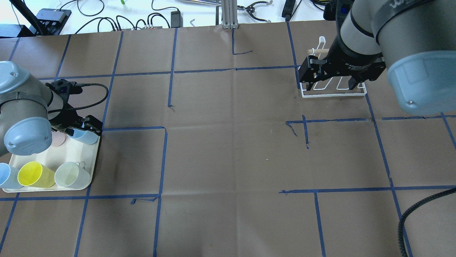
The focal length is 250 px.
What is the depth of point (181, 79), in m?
0.981
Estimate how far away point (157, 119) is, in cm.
90.9
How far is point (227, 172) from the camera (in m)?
0.816
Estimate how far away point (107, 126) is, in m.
0.908
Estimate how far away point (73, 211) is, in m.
0.795
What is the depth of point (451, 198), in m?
0.745
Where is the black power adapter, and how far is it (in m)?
(176, 19), 1.208 m
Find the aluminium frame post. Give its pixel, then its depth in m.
(229, 19), 1.027 m
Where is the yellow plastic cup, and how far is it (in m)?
(32, 174), 0.807 m
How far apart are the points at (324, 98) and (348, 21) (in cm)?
58.3
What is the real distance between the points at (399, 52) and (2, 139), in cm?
65.4
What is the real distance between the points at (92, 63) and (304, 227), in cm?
101.7
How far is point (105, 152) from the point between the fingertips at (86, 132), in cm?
10.5
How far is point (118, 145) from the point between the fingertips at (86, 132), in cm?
11.4
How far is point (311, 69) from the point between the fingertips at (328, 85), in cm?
11.7
